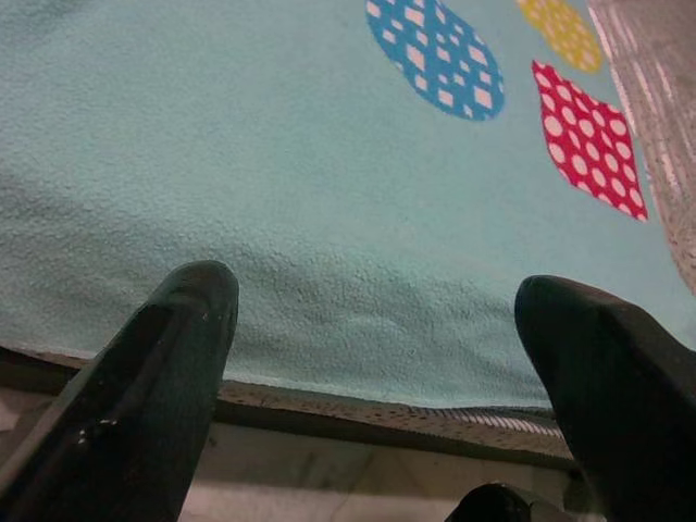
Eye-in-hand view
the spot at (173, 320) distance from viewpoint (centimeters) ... 7.0
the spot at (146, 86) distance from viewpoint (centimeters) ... 18.2
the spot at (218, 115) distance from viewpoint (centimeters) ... 19.5
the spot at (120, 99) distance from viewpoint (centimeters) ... 17.3
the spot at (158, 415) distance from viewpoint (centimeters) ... 6.1
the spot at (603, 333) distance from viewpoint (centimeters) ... 7.2
